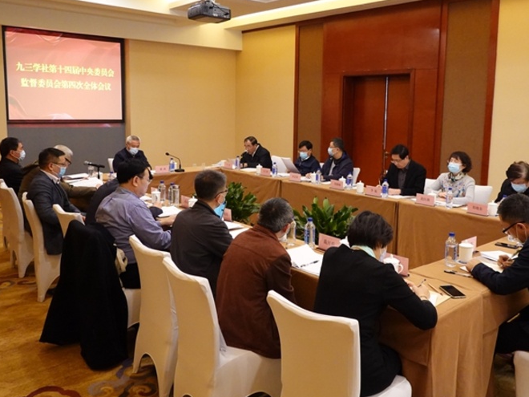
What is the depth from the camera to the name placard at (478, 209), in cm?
450.1
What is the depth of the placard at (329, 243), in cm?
316.3
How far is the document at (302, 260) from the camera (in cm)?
294.5
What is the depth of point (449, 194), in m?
4.783
